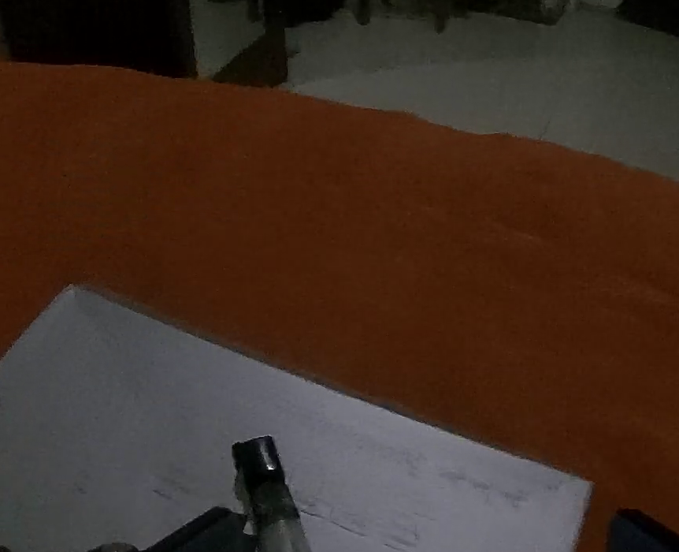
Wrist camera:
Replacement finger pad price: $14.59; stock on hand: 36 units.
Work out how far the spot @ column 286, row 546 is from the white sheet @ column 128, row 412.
124 millimetres
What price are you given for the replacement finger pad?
$14.59
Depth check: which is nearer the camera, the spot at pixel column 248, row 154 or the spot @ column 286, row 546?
the spot @ column 286, row 546
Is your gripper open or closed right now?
Open
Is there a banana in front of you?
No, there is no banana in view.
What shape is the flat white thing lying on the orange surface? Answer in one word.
Rectangular
